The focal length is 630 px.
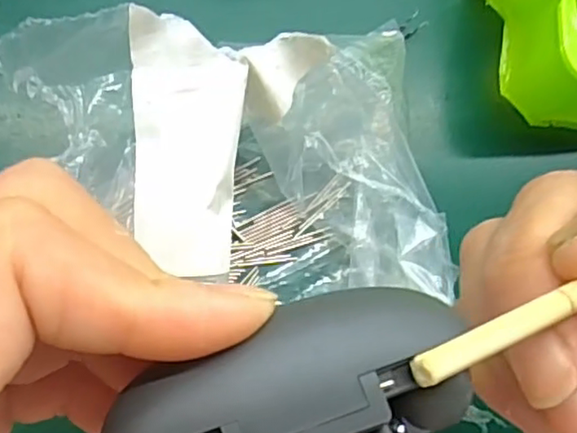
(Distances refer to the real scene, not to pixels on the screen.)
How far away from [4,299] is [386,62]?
177mm

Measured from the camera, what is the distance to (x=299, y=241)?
0.211 metres

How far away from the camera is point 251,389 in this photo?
0.097 m

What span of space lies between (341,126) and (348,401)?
0.446ft

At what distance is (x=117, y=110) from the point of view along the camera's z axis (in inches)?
6.49

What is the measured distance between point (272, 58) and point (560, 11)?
89mm

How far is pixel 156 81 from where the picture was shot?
0.165m

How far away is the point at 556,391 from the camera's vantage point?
4.53 inches

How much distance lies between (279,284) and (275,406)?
0.364 feet

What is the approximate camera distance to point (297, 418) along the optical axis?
0.097 meters

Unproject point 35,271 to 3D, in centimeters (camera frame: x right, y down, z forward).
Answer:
(-3.4, 0.7, 8.2)

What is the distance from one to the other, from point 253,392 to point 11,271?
4.1 cm

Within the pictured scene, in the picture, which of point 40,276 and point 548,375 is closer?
point 40,276

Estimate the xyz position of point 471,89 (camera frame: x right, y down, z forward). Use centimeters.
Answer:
(6.7, -4.7, 25.8)

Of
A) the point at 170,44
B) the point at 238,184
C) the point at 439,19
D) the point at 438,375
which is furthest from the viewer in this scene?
the point at 439,19

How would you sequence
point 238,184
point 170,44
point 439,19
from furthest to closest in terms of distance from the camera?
point 439,19 → point 238,184 → point 170,44

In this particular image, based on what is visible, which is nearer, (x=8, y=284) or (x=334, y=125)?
(x=8, y=284)

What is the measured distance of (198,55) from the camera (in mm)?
165

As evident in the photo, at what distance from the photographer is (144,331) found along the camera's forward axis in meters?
0.090

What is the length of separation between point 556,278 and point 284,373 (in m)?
0.053

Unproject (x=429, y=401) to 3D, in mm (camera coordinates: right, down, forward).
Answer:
(23, 31, 108)

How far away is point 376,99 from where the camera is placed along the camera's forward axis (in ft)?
0.742
